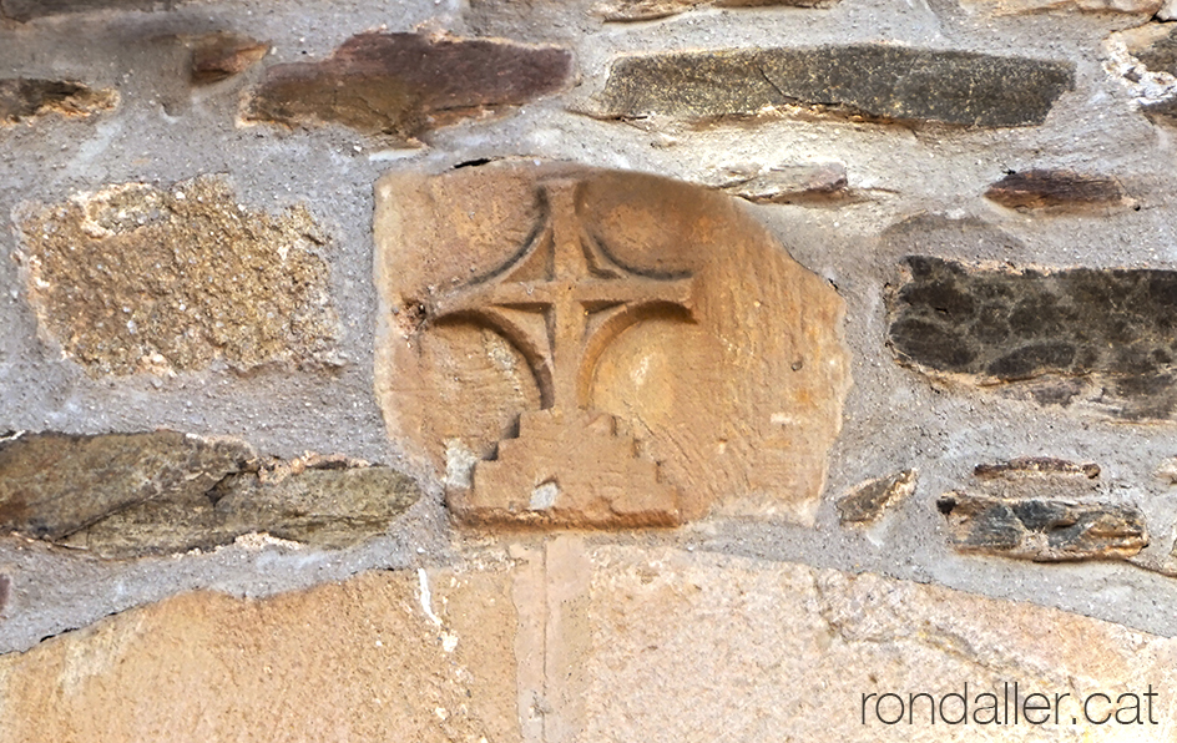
- Estimate the distance that separates the surface at x=253, y=227 and the large sandstone block at x=604, y=348. Tell me briefly.
- Straight line: 0.30 metres.
- Where along the depth axis is the large sandstone block at x=604, y=348, counting from the camera? Tell me briefly.
- 1.52 metres, roughly.
- Say the depth of the dark gray stone at x=838, y=85. Tell me briefly.
- 1.55 metres from the camera.
- The surface at x=838, y=166 to the dark gray stone at x=838, y=85, how far? Answer in a sentence.
- I'd say 0.07 metres.
- What's the camera's distance to the surface at x=1114, y=342? Tell me briefly.
- About 1.52 metres.
- From the camera, how far is the surface at x=838, y=166? Answer in a sentence.
- The surface at x=838, y=166 sits about 1.55 metres away.
- what is distance of the surface at x=253, y=227 to the camera
Answer in a sentence.
- It's roughly 1.53 metres from the lens.
